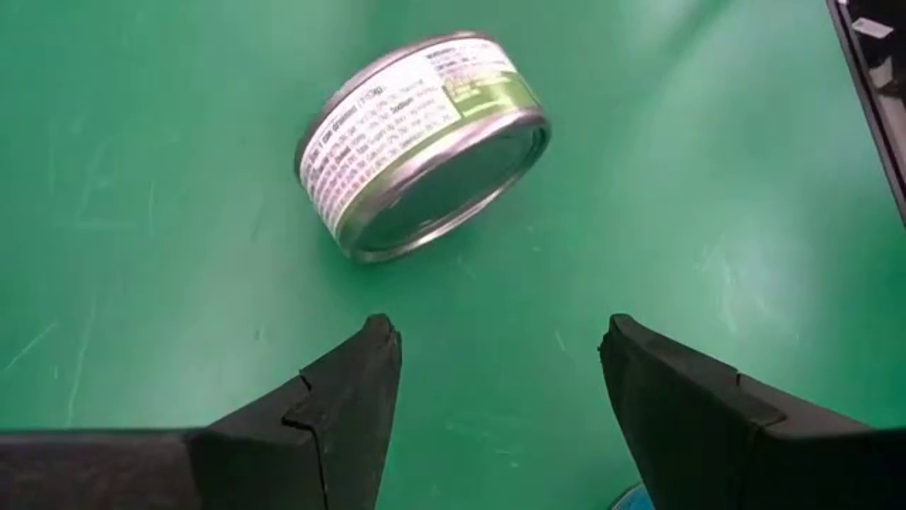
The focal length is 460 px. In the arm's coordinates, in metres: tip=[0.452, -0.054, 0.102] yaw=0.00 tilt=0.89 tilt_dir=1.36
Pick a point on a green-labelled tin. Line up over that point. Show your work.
Green-labelled tin: pixel (429, 133)
Where the gripper would land: (432, 409)
Gap right in the picture ≈ -0.020 m
Gap up in the picture ≈ 0.055 m
Picture right, in the arm's axes = (cos(yaw), sin(yaw)) = (cos(0.00), sin(0.00)) = (1.000, 0.000)
Picture up, in the arm's axes = (-sin(yaw), cos(yaw)) = (0.000, 1.000)
Move = gap right × picture right + gap up × picture up = -0.020 × (1.000, 0.000) + 0.055 × (0.000, 1.000) = (-0.020, 0.055) m
New position = tip + move = (0.452, -0.054) + (-0.020, 0.055) = (0.432, 0.001) m
Distance to move = √((-0.020)² + 0.055²) = 0.059 m
Lined up before moving (within 0.02 m)? 0.059 ≥ 0.02, so no
